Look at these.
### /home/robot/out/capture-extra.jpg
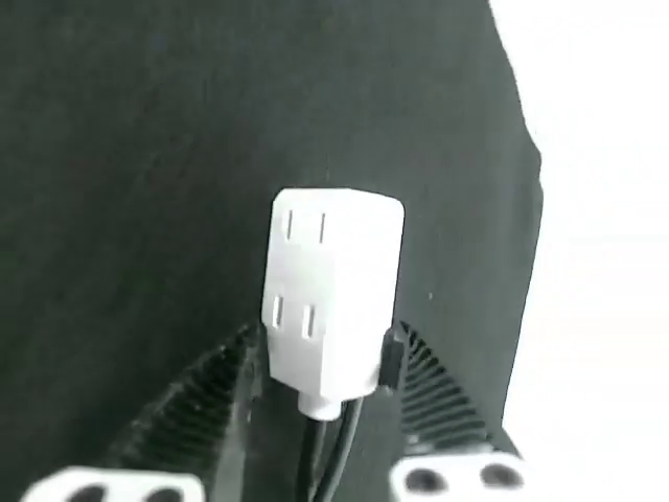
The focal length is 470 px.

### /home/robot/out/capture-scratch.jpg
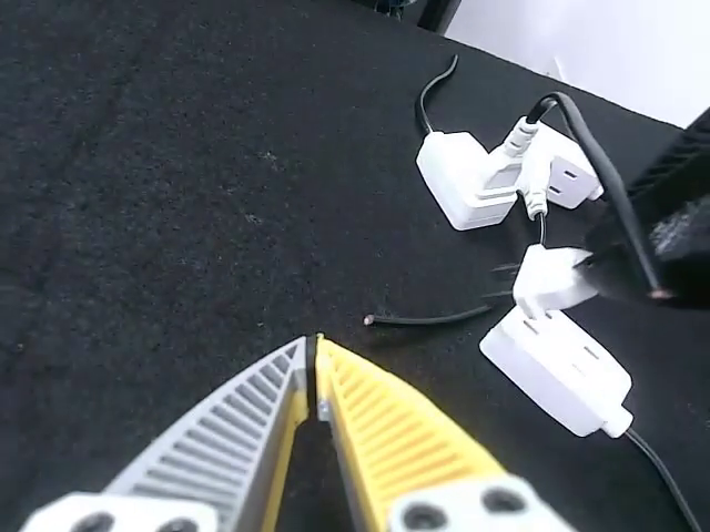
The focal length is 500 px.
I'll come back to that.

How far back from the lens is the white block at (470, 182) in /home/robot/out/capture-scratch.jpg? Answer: The distance from the camera to the white block at (470, 182) in /home/robot/out/capture-scratch.jpg is 9.0 inches.
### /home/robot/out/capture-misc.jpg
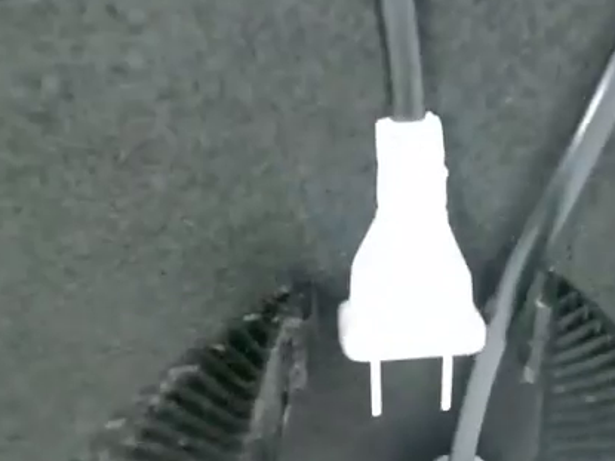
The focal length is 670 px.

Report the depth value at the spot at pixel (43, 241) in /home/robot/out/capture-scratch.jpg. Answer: Relative to the camera, the spot at pixel (43, 241) in /home/robot/out/capture-scratch.jpg sits at a depth of 6.5 inches.
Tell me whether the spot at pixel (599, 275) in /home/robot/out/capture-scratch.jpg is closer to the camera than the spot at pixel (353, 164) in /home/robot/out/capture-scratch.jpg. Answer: Yep.
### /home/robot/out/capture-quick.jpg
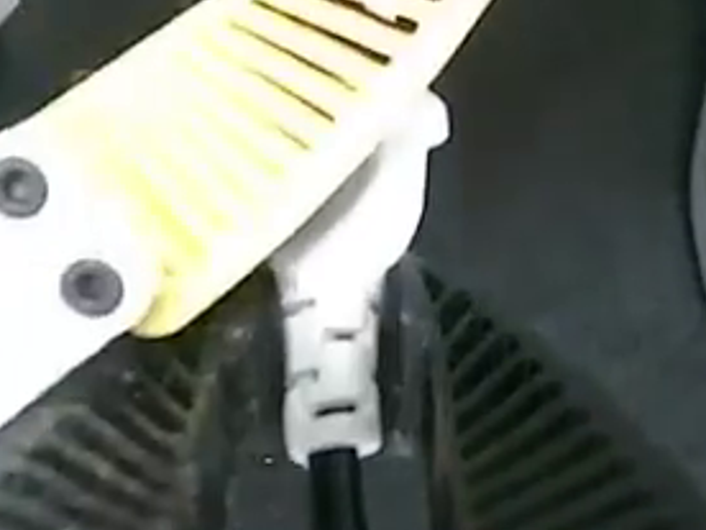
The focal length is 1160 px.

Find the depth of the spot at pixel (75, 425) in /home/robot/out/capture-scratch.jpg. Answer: The spot at pixel (75, 425) in /home/robot/out/capture-scratch.jpg lies at roughly 5.4 inches from the camera.
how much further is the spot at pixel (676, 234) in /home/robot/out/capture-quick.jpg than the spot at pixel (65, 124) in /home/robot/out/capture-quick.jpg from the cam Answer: The range offset of the spot at pixel (676, 234) in /home/robot/out/capture-quick.jpg beyond the spot at pixel (65, 124) in /home/robot/out/capture-quick.jpg is 4.9 inches.
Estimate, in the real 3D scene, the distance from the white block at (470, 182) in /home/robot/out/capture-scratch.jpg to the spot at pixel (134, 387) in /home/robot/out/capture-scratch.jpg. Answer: Taking depth into account, the white block at (470, 182) in /home/robot/out/capture-scratch.jpg and the spot at pixel (134, 387) in /home/robot/out/capture-scratch.jpg are 6.3 inches apart.
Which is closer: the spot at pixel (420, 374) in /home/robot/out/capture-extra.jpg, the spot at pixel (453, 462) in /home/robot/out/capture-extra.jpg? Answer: Looking at the spot at pixel (420, 374) in /home/robot/out/capture-extra.jpg and the spot at pixel (453, 462) in /home/robot/out/capture-extra.jpg, the camera sits closer to the spot at pixel (453, 462) in /home/robot/out/capture-extra.jpg.
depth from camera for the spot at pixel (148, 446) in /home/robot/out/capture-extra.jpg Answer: The range from the camera to the spot at pixel (148, 446) in /home/robot/out/capture-extra.jpg is 3.2 inches.
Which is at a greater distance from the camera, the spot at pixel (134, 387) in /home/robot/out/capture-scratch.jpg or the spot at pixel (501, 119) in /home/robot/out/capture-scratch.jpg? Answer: Of the spot at pixel (134, 387) in /home/robot/out/capture-scratch.jpg and the spot at pixel (501, 119) in /home/robot/out/capture-scratch.jpg, the more distant from the viewpoint is the spot at pixel (501, 119) in /home/robot/out/capture-scratch.jpg.
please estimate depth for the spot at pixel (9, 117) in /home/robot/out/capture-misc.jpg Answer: The distance between the lens and the spot at pixel (9, 117) in /home/robot/out/capture-misc.jpg is 3.7 inches.
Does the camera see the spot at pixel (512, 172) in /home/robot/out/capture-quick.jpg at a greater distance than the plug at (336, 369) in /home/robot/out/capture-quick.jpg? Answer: Yep.
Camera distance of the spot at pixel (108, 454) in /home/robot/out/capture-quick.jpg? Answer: The spot at pixel (108, 454) in /home/robot/out/capture-quick.jpg is at a depth of 4.1 inches.
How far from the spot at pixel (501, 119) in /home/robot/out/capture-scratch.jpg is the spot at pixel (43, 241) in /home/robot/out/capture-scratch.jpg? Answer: A string stretched from the spot at pixel (43, 241) in /home/robot/out/capture-scratch.jpg to the spot at pixel (501, 119) in /home/robot/out/capture-scratch.jpg would measure 10.4 inches.
